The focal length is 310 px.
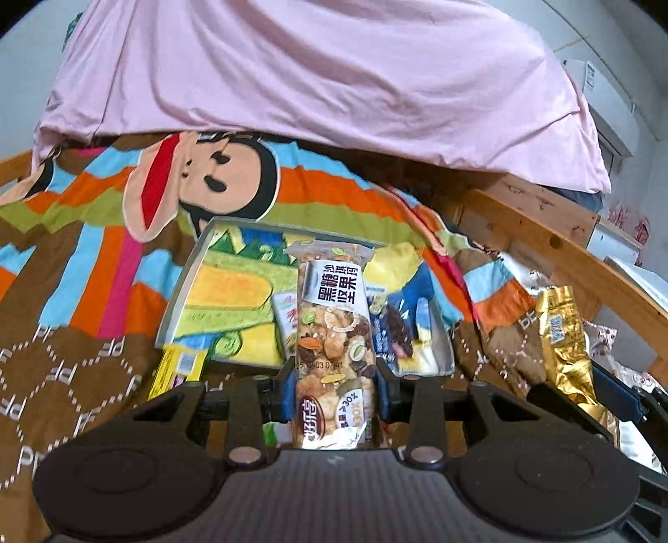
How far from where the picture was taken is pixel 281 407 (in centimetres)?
10.3

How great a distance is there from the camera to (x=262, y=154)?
1.852ft

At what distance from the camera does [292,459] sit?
0.190 ft

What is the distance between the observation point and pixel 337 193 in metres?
0.570

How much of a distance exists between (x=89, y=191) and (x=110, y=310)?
27.6 cm

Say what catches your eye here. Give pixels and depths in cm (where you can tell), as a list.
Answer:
- wooden bed rail [563,250]: 44.5 cm
- yellow pack [175,367]: 27.6 cm
- colourful cartoon bedspread [75,258]: 32.7 cm
- clear nut-snack bar [332,331]

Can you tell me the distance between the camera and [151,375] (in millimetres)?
271

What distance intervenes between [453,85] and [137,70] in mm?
770

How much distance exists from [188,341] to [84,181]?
0.405m

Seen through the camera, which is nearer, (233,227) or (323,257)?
(323,257)

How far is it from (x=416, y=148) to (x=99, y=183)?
657mm

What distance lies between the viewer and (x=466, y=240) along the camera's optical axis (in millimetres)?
593

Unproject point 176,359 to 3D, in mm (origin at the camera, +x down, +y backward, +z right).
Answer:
(71, -284, -166)

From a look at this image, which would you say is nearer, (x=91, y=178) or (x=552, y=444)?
(x=552, y=444)

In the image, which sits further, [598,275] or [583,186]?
[583,186]

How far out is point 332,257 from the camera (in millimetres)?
174

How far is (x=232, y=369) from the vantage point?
1.024 feet

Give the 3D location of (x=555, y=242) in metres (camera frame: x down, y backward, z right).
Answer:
(-0.089, -0.464, 0.404)
